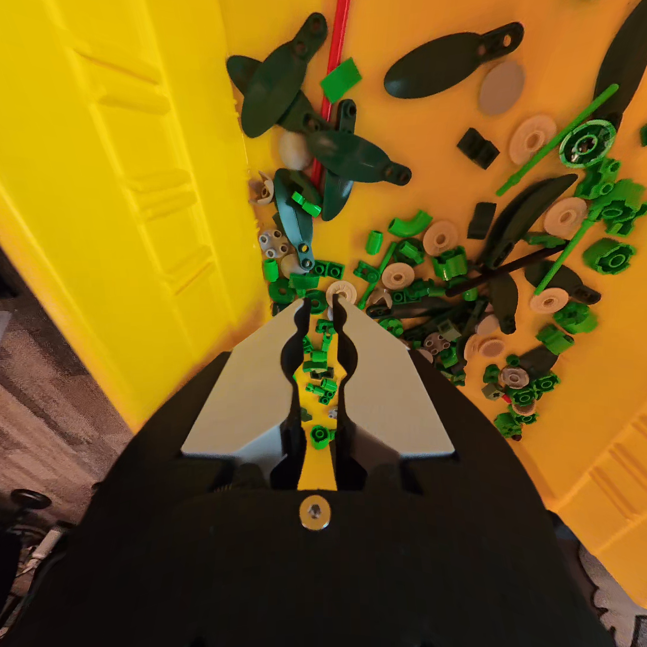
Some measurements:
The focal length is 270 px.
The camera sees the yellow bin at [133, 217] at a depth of 65 millimetres.
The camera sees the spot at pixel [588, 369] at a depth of 158 millimetres.
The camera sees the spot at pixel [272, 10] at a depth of 98 millimetres.
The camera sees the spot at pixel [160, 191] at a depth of 73 millimetres.
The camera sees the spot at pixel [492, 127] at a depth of 113 millimetres.
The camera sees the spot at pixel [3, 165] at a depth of 42 millimetres.
